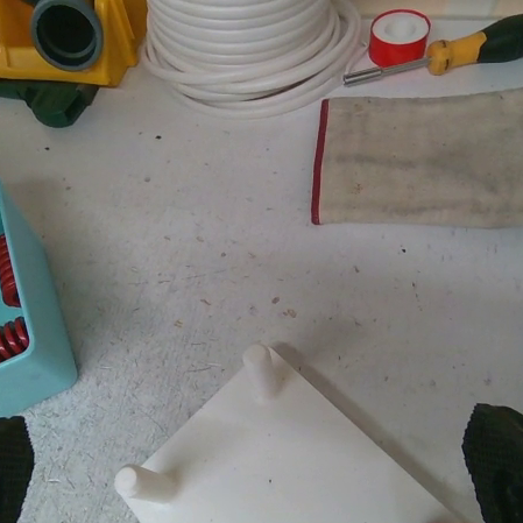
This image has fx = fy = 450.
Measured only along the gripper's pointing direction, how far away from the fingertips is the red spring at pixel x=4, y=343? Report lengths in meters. 0.168m ahead.
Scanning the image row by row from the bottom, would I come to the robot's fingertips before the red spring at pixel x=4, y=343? Yes.
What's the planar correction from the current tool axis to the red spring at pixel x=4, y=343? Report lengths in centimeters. The gripper should go 15.4cm left and 9.7cm down.
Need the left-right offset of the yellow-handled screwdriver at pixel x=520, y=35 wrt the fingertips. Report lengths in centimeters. 22.7cm right.
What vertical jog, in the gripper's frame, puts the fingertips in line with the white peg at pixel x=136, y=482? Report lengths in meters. You'd move 0.098m down.
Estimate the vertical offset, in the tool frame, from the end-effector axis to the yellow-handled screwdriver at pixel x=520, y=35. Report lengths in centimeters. The gripper should go 8.4cm up.
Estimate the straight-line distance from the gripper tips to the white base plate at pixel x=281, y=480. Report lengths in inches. roughly 6.7in
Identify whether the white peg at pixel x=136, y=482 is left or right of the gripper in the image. Left.
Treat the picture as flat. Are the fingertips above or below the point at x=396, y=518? In the picture, the fingertips are above the point at x=396, y=518.
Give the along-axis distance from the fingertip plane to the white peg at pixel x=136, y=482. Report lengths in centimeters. 6.6cm from the fingertips.
